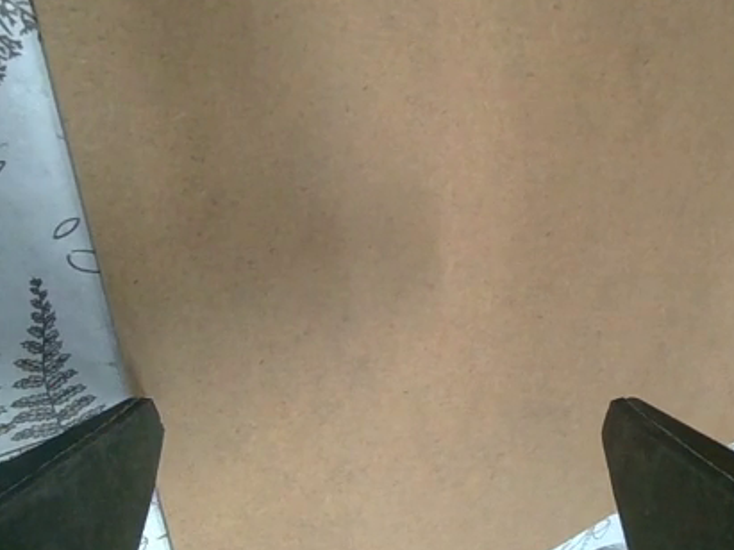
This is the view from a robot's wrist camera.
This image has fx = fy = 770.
0.1 m — is point column 361, row 124 closer than that to the camera? No
What distance is there between point column 191, row 259 and point column 375, row 63 in meters? 0.053 m
How far does point column 354, row 263 lie from the point of view of this shot in meters? 0.169 m
Estimate the camera's range to point column 45, row 118. Report lengths in meters. 0.128 m
From the camera, how far is point column 636, row 50 in meters? 0.190 m
